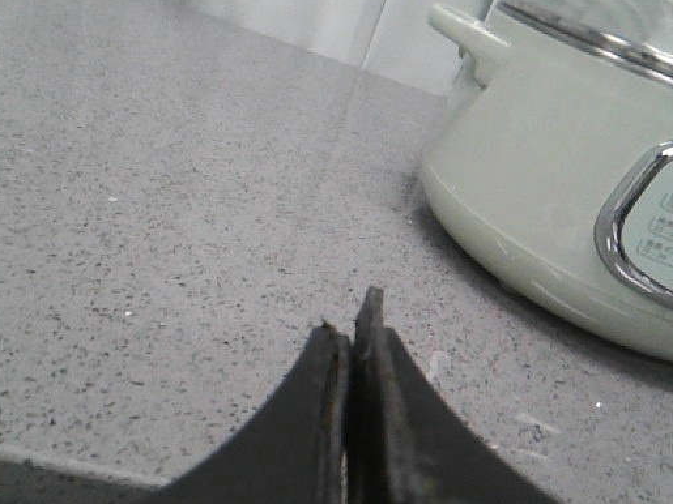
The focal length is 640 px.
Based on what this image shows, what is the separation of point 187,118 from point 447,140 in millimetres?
175

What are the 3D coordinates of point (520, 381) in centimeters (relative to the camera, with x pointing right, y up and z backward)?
(8.0, -5.6, -27.9)

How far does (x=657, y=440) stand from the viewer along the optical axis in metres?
0.274

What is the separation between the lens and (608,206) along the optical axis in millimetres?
286

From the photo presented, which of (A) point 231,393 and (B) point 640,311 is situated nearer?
(A) point 231,393

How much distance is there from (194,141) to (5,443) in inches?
9.76

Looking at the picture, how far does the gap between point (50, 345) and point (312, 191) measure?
0.669 feet

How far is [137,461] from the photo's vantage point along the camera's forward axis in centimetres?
18.4

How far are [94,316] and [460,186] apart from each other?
0.198 m

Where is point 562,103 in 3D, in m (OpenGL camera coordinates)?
(0.106, 0.069, -0.295)

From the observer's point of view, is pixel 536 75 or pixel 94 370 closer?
pixel 94 370

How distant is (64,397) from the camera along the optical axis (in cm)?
19.5

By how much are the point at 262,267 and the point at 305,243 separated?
0.128 feet

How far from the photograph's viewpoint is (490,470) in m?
0.068

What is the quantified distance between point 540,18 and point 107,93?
0.270 metres

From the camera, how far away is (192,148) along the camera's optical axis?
1.261 ft

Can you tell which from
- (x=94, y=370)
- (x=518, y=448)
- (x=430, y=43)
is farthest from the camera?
(x=430, y=43)

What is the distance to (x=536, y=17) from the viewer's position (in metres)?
0.314

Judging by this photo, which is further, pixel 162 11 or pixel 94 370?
pixel 162 11

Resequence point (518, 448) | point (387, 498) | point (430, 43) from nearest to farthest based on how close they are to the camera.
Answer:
1. point (387, 498)
2. point (518, 448)
3. point (430, 43)

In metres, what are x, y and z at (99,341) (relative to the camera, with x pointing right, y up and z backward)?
(-0.079, -0.030, -0.220)

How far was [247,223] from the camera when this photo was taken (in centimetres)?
32.4

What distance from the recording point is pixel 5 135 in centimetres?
32.4
